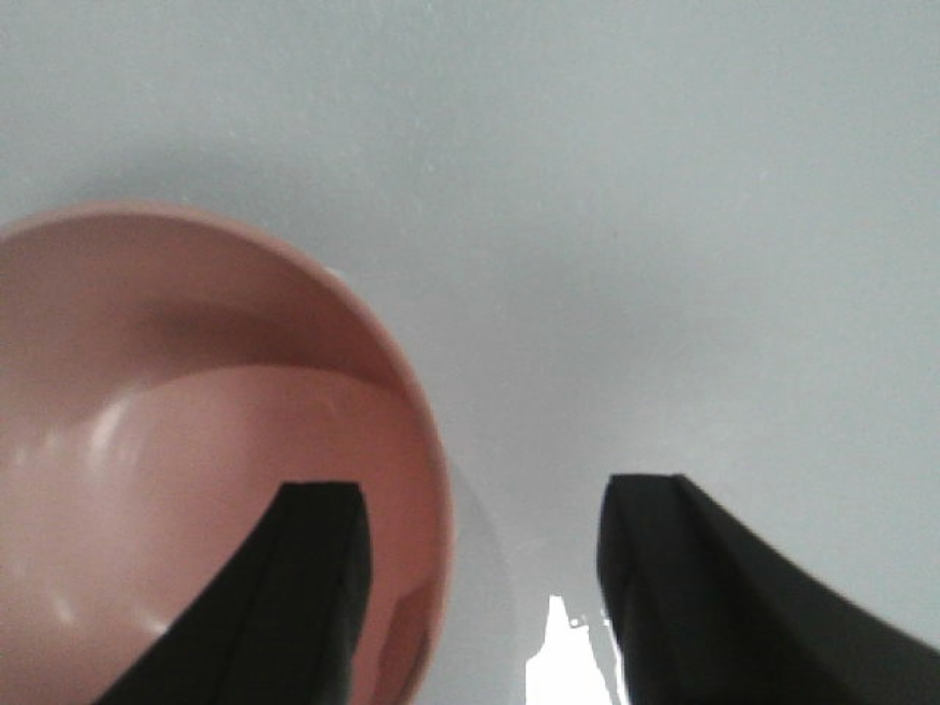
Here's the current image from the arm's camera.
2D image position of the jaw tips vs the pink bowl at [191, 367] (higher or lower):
lower
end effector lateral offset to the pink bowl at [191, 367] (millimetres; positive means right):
-73
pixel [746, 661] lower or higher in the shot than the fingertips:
lower
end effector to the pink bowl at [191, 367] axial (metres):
0.072
